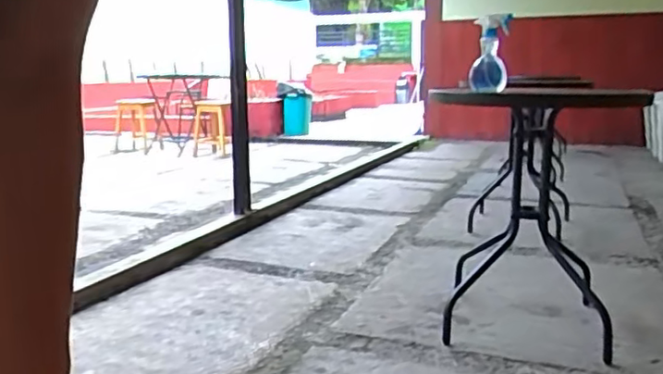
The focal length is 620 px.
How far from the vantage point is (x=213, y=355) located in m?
1.712

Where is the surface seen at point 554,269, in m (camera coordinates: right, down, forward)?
(0.841, 0.312, 2.339)

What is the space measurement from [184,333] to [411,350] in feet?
2.202

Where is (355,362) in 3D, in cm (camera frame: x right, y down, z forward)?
(6.5, 47.8, 168.7)

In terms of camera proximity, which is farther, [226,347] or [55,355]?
[226,347]

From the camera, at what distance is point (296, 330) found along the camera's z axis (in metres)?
1.847

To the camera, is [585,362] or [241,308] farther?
[241,308]

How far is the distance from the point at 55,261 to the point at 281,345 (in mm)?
1413

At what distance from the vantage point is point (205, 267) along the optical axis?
2449 millimetres

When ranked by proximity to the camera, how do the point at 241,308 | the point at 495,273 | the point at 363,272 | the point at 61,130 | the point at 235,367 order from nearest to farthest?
the point at 61,130 → the point at 235,367 → the point at 241,308 → the point at 363,272 → the point at 495,273

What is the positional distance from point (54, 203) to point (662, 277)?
7.757 ft

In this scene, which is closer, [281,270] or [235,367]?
[235,367]

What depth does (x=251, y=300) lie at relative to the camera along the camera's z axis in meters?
2.091

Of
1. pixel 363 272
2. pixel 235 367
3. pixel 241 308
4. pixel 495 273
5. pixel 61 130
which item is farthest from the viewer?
pixel 495 273

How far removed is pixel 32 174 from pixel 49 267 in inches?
2.41

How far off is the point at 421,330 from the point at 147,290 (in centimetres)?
102.7

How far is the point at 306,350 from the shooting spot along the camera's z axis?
67.79 inches

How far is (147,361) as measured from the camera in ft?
5.423

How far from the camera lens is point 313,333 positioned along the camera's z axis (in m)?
1.833

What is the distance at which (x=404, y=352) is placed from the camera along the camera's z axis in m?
1.731

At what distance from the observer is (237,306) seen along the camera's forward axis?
6.720 feet

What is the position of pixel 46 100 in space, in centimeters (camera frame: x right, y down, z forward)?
(-17.0, -5.2, 36.7)

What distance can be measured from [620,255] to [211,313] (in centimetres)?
173.5
